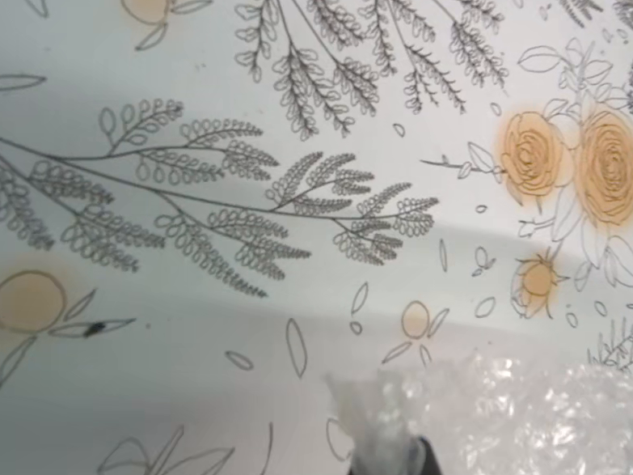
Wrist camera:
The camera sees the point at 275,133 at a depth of 0.131 meters.
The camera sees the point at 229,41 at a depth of 0.125 meters.
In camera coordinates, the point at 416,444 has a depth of 0.094 meters.
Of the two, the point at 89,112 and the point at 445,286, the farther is the point at 445,286.
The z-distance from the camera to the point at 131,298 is 0.120 meters.
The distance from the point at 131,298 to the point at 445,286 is 0.082 meters.
